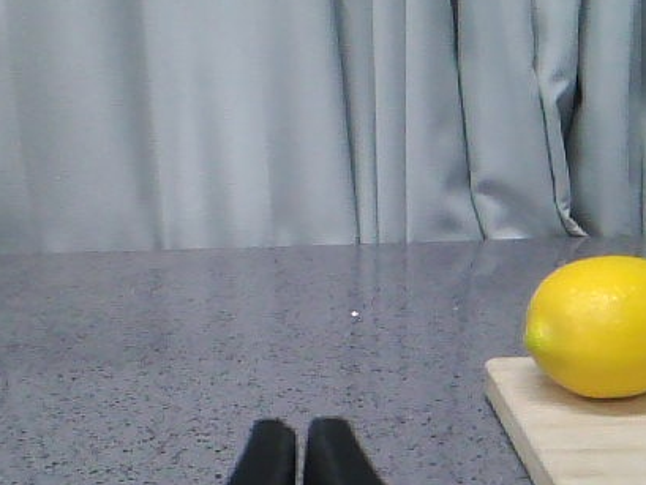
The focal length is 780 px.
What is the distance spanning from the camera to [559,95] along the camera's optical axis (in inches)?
27.03

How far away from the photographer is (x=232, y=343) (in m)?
0.50

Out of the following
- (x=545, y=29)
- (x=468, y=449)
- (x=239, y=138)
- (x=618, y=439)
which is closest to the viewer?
(x=618, y=439)

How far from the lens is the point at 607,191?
73.0 cm

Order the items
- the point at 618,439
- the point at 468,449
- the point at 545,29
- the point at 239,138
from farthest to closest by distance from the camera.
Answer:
the point at 239,138, the point at 545,29, the point at 468,449, the point at 618,439

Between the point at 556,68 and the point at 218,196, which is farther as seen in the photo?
the point at 218,196

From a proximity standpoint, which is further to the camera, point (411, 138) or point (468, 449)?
point (411, 138)

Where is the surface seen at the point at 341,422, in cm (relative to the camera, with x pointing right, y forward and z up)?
(0.3, 11.3, -2.6)

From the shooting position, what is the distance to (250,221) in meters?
0.74

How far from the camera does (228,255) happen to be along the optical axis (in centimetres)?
71.5

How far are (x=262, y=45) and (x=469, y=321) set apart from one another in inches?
12.67

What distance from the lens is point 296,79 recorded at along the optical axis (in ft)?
2.31

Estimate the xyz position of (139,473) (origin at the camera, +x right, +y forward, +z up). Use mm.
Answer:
(-83, 349, -104)

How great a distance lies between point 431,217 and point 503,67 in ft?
0.49

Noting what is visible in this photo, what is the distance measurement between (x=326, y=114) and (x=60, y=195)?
0.26 meters

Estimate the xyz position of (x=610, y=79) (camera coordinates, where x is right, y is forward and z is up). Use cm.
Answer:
(25.1, 69.4, 14.2)

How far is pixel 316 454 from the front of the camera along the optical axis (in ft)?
0.33

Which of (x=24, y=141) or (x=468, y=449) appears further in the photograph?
(x=24, y=141)

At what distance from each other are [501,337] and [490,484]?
17.5 cm

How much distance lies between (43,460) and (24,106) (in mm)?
430

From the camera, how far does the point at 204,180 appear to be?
2.432 feet

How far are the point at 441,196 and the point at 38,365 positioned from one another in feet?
1.33

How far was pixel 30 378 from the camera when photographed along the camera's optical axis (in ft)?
1.49
